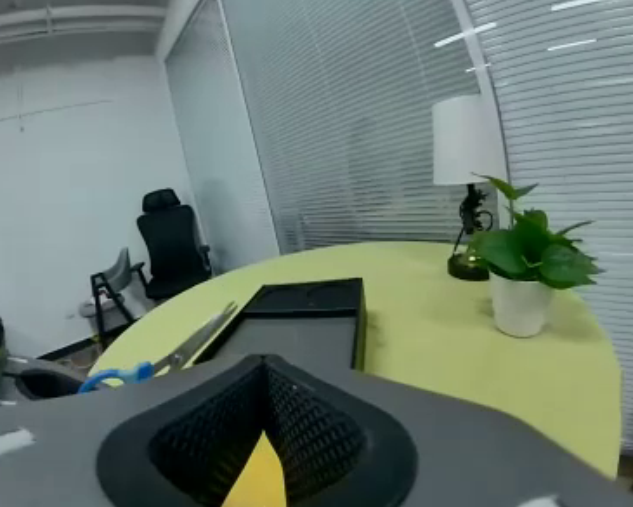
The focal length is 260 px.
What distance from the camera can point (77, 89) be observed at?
4.657 feet

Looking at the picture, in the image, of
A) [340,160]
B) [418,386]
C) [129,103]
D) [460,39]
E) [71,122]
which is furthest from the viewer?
[129,103]

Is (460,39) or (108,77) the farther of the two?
(108,77)

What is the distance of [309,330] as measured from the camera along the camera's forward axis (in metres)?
0.384

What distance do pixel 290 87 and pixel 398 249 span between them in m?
0.824

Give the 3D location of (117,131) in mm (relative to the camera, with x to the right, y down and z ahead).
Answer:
(-1740, -1065, 1734)

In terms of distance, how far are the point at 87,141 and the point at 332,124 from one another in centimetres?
213.5

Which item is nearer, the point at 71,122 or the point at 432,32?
the point at 432,32

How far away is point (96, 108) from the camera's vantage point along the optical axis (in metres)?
1.571

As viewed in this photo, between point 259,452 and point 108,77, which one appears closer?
point 259,452

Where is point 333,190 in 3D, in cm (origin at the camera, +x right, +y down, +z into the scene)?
(7.7, -26.4, 108.8)

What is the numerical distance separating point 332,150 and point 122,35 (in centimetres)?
261.6

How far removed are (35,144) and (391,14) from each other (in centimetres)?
261.3

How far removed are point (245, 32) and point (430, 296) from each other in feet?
4.773

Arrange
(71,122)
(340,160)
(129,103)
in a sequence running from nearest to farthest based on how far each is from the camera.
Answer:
(340,160), (71,122), (129,103)

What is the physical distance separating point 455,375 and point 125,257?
2133mm

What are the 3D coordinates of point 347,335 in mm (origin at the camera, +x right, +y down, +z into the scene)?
(43, 110, 352)

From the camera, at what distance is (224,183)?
1.677 metres

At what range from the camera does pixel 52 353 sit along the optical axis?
1.519 meters

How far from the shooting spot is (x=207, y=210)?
2028 mm

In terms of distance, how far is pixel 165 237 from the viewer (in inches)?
79.48

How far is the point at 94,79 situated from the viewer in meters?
1.504

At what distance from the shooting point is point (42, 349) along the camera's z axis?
1.461m
